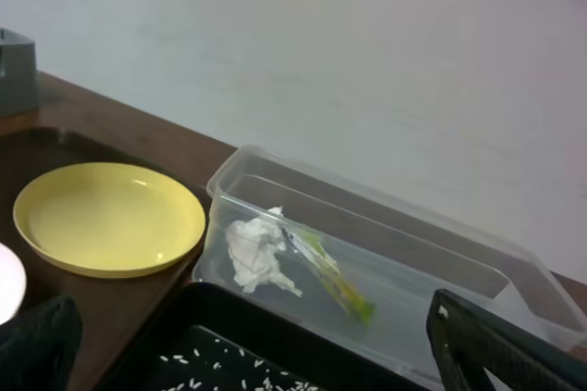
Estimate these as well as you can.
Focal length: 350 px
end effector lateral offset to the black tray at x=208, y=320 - left: 3.3 centimeters
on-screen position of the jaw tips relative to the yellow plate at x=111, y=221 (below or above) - below
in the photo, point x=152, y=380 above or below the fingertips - below
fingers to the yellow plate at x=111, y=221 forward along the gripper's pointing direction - 25.2 centimeters
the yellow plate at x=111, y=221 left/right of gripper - left
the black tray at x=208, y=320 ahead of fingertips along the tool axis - 14.8 centimeters
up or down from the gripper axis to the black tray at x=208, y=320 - down
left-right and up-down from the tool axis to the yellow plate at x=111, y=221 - left: 14.4 centimeters, down: 10.8 centimeters
